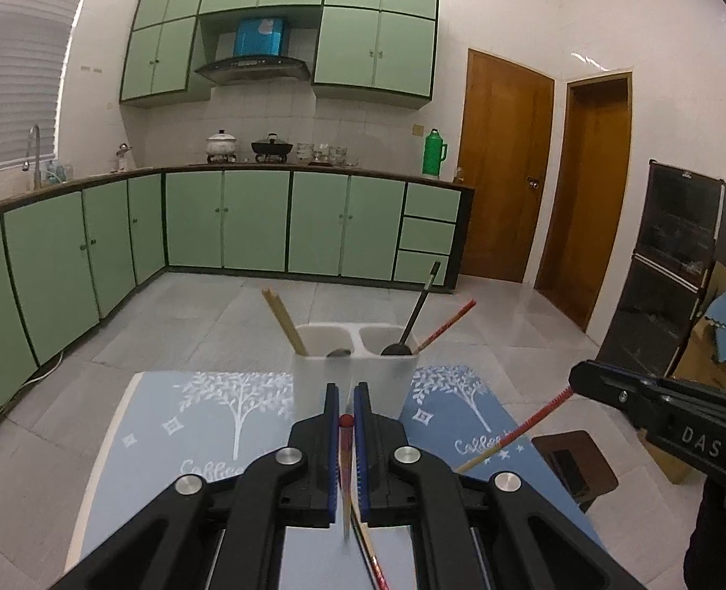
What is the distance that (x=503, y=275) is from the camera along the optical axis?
288.7cm

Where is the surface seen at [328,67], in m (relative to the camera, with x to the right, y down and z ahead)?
(-0.204, -1.488, 1.733)

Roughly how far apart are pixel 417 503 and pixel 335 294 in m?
2.015

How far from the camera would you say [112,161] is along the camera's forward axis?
1.779 metres

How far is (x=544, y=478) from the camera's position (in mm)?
331

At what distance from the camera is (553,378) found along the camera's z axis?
146.0cm

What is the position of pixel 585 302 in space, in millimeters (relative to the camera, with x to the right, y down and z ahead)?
(1794, 38, 2163)

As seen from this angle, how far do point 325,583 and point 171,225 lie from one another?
7.744 feet

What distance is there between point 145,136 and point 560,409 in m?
3.536

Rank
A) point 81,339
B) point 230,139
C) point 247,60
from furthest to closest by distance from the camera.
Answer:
point 230,139 → point 247,60 → point 81,339

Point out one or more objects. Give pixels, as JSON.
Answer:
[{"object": "dark cabinet", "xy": [673, 260]}, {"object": "black spoon", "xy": [415, 313]}, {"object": "red-tipped chopstick", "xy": [345, 446]}, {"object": "white two-compartment utensil holder", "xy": [354, 378]}, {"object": "red chopstick", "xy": [446, 324]}]

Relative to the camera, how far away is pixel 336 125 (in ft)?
7.539

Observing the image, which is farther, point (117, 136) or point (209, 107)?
point (209, 107)

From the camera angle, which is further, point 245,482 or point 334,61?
point 334,61

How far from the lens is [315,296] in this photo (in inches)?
79.20

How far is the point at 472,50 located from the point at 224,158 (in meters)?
2.205

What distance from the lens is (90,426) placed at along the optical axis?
0.770 metres

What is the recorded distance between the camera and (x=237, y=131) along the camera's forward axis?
88.34 inches
